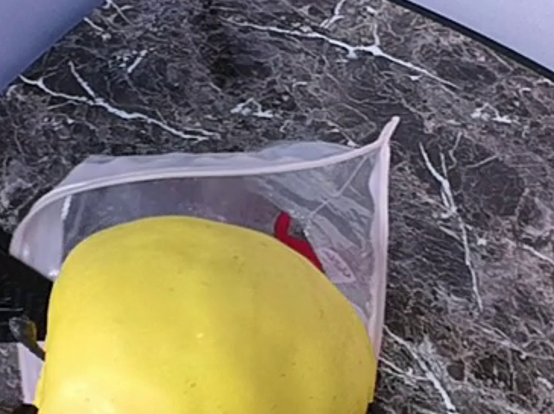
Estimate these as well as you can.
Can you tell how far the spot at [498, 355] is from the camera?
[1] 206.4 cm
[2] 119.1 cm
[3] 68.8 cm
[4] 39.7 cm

4

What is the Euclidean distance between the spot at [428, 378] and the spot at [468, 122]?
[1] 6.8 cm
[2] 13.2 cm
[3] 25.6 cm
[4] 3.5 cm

3

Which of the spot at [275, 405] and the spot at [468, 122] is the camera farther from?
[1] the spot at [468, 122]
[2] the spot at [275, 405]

1

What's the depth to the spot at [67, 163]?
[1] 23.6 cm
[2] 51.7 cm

2

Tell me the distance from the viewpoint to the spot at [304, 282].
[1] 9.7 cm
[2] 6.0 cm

1

